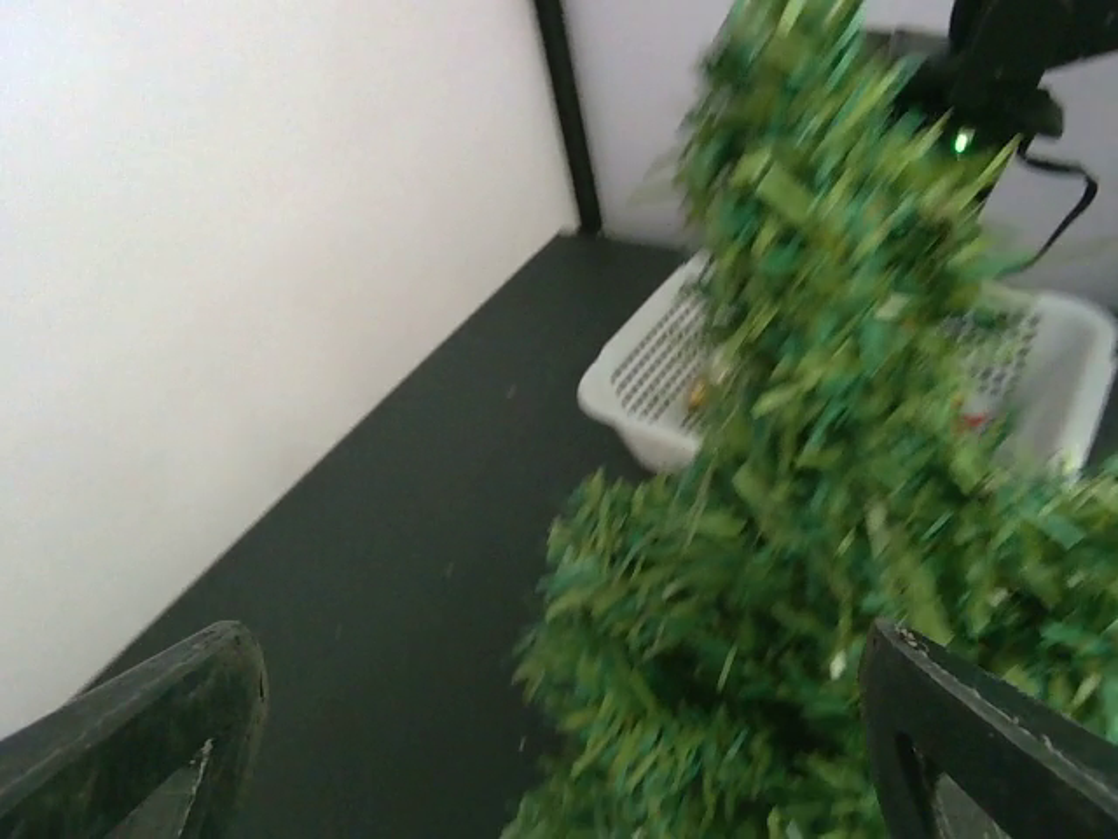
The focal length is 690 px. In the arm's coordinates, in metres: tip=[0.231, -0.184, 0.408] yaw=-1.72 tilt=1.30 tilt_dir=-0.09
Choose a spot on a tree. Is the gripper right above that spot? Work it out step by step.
Tree: pixel (821, 490)
Spot straight below the gripper: below the image
Error right in the image ≈ 0.045 m
Error up in the image ≈ 0.037 m
Image right, in the arm's axes = (cos(yaw), sin(yaw)) = (cos(-1.72), sin(-1.72)) = (-0.149, -0.989)
Image up, in the arm's axes = (-sin(yaw), cos(yaw)) = (0.989, -0.149)
Move = error right × image right + error up × image up = 0.045 × (-0.149, -0.989) + 0.037 × (0.989, -0.149) = (0.030, -0.050) m
Target = tip + move = (0.231, -0.184) + (0.030, -0.050) = (0.261, -0.234) m
Distance to move = √(0.030² + (-0.050)²) = 0.058 m
Lined up (within 0.02 m)? 0.058 ≥ 0.02, so no
